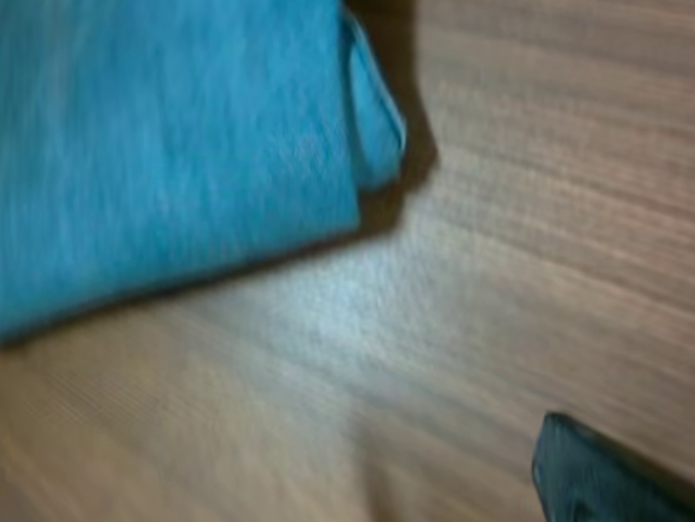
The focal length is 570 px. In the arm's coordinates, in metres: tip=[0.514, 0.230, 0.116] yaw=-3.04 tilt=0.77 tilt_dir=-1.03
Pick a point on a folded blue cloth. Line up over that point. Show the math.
Folded blue cloth: pixel (129, 118)
Spot straight below the gripper: (394, 403)
Gap right in the picture ≈ -0.095 m
Gap up in the picture ≈ 0.110 m
Picture right, in the arm's axes = (cos(yaw), sin(yaw)) = (cos(-3.04), sin(-3.04)) = (-0.995, -0.101)
Picture up, in the arm's axes = (-sin(yaw), cos(yaw)) = (0.101, -0.995)
Move = gap right · picture right + gap up · picture up = -0.095 · (-0.995, -0.101) + 0.110 · (0.101, -0.995) = (0.106, -0.100) m
New position = tip + move = (0.514, 0.230) + (0.106, -0.100) = (0.620, 0.130) m
Length of the move = √(0.106² + (-0.100)²) = 0.146 m
Already lined up (within 0.02 m)? 0.146 ≥ 0.02, so no
